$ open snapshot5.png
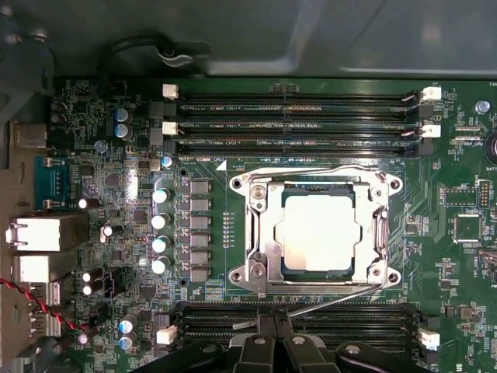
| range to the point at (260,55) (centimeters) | 16.3 |
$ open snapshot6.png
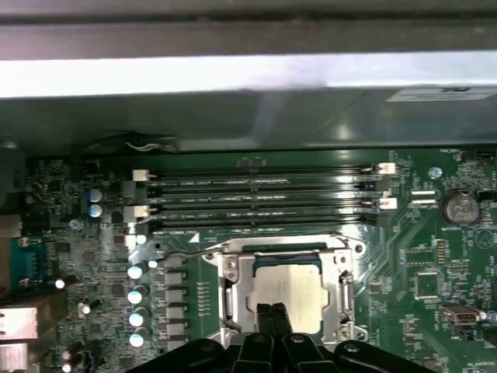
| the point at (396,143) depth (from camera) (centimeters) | 19.0 |
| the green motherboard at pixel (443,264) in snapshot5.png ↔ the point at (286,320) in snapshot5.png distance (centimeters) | 11.4 |
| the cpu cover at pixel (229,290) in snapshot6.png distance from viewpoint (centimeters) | 18.7 |
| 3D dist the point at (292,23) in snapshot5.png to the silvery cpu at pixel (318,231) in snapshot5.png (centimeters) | 10.7 |
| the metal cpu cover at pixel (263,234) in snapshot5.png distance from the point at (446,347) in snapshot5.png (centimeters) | 13.2 |
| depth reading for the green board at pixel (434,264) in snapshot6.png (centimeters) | 19.7 |
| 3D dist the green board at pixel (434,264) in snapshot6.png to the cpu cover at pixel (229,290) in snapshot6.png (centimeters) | 13.3 |
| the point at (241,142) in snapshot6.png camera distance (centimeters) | 17.4 |
